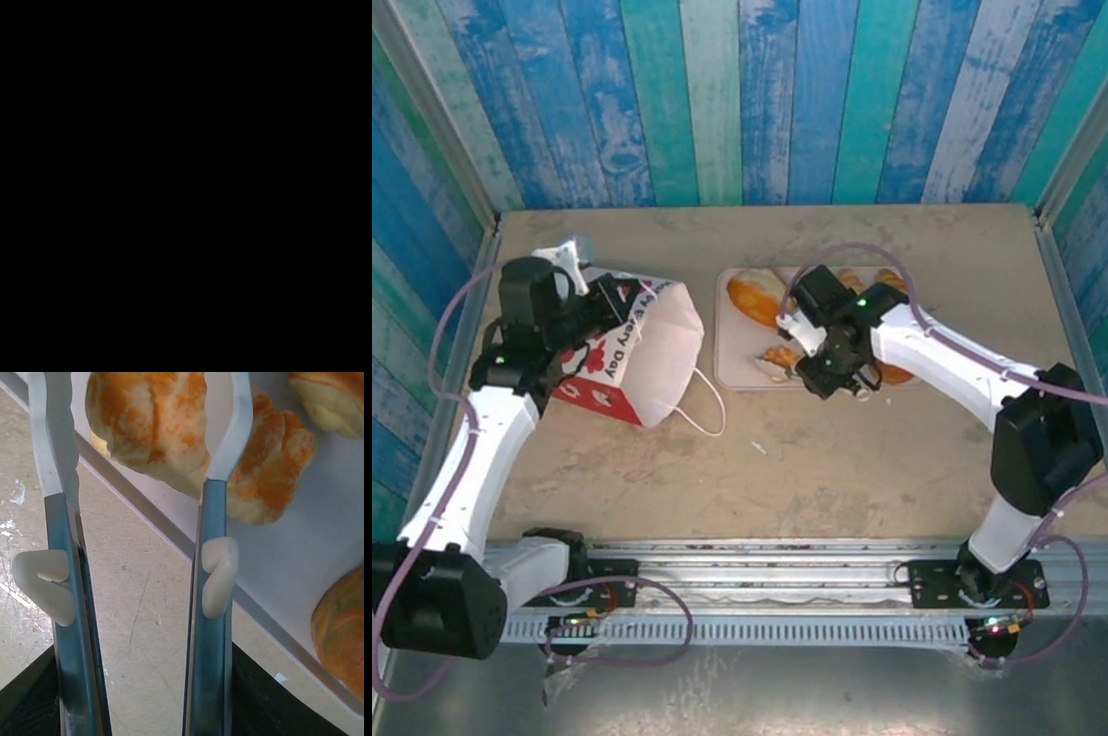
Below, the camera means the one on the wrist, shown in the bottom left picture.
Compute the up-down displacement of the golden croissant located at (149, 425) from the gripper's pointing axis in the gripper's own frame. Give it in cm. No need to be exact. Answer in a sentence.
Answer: The gripper's vertical error to the golden croissant located at (149, 425), expressed in its own frame, is 6 cm up.
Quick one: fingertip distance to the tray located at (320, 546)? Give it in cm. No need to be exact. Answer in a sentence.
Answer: Measured at the fingertips, my distance to the tray located at (320, 546) is 15 cm.
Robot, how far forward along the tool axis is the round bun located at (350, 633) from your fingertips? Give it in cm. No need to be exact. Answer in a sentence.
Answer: In the pointing direction, the distance still to close between the jaws and the round bun located at (350, 633) is 6 cm.
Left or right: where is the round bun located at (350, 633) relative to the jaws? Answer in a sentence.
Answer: Measured against the claw, the round bun located at (350, 633) lies right.
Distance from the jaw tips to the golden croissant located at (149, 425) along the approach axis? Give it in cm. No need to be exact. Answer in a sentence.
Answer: Along where the gripper points, the separation between its tips and the golden croissant located at (149, 425) is 6 cm.
